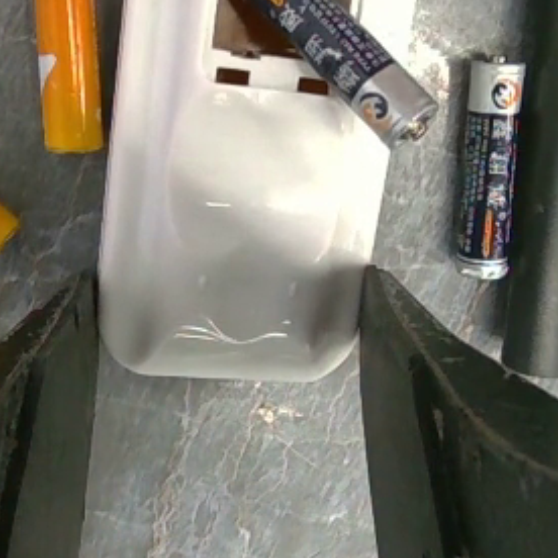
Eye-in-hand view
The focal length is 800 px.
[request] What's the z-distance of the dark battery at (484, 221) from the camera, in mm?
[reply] 152mm
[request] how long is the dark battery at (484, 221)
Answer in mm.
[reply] 42mm
